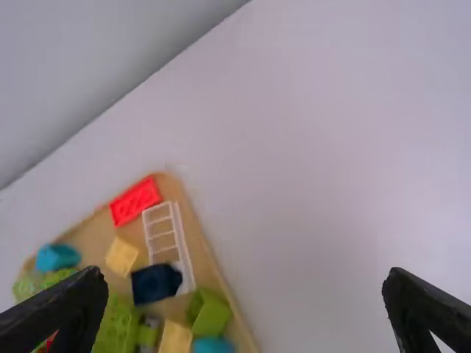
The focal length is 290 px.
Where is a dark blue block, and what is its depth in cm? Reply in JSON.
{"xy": [156, 282], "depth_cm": 26.4}
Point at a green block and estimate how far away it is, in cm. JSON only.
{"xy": [208, 312], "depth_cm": 26.5}
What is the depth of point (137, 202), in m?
0.34
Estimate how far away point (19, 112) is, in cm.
36.6
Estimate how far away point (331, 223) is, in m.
0.27
